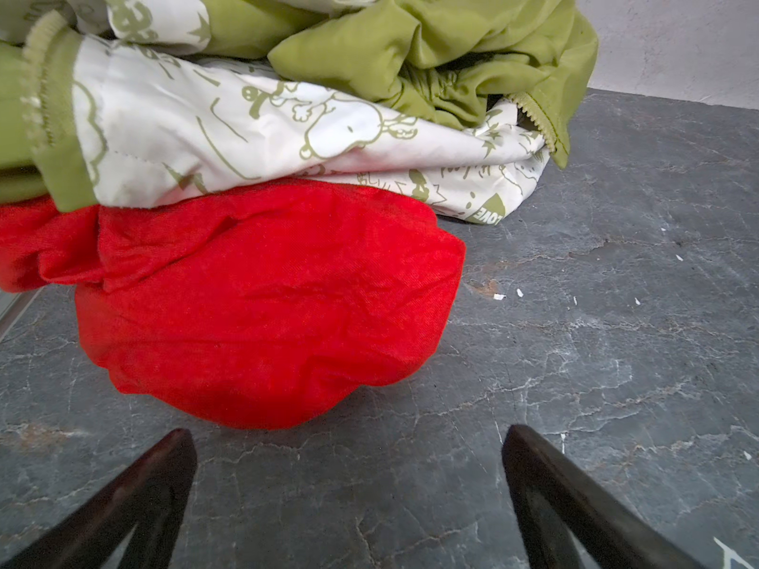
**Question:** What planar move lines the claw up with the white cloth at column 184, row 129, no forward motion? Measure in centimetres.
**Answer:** 4.6 centimetres left and 8.1 centimetres up, then it's aligned.

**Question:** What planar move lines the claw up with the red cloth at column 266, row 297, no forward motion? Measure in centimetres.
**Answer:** 2.9 centimetres left and 2.9 centimetres up, then it's aligned.

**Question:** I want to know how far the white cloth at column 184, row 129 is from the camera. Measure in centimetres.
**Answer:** Approximately 9.1 centimetres.

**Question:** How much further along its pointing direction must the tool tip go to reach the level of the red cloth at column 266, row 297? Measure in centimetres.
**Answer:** Still 3.7 centimetres.

